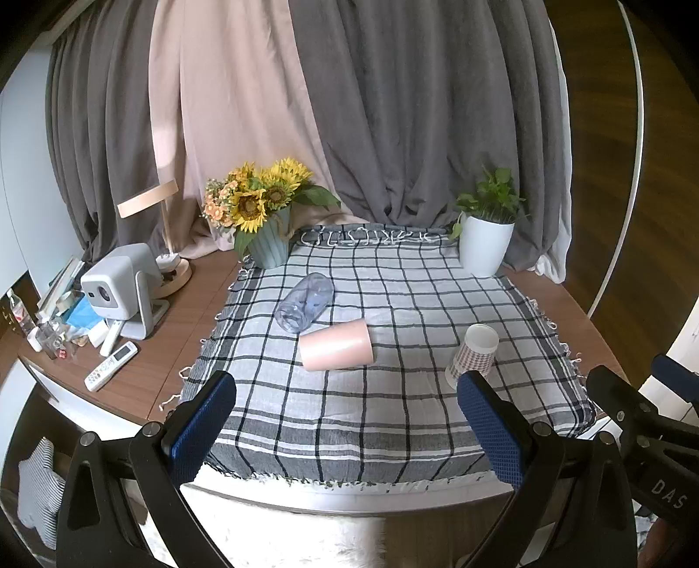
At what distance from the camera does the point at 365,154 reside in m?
0.624

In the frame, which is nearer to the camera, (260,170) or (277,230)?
(260,170)

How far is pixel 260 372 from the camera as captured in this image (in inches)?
16.70

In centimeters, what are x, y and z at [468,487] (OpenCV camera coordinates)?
(27.4, 42.5, 44.0)

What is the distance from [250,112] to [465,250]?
26.63 inches

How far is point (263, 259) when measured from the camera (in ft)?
2.234

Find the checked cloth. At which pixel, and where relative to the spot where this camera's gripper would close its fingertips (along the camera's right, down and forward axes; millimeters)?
(393, 406), offset (69, 125, 236)

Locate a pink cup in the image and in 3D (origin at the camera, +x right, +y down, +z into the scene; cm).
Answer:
[336,344], at (-1.4, 7.1, 39.6)

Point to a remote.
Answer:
(111, 372)

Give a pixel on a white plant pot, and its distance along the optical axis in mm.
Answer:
(485, 249), 580 mm

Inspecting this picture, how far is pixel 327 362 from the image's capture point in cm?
40.1

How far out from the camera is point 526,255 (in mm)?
618

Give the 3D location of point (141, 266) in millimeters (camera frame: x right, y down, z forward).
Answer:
(-449, -67, 462)

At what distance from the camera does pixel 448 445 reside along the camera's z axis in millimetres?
307

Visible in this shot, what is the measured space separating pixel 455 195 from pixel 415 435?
659 millimetres

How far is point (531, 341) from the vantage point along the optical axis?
439 mm

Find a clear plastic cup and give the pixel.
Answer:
[304,302]

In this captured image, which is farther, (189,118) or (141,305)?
(189,118)

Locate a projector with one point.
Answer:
(117,288)

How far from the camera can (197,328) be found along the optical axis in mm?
522

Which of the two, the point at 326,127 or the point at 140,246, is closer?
the point at 140,246

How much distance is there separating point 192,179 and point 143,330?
0.496 m

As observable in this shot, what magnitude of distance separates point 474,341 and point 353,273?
0.375 m
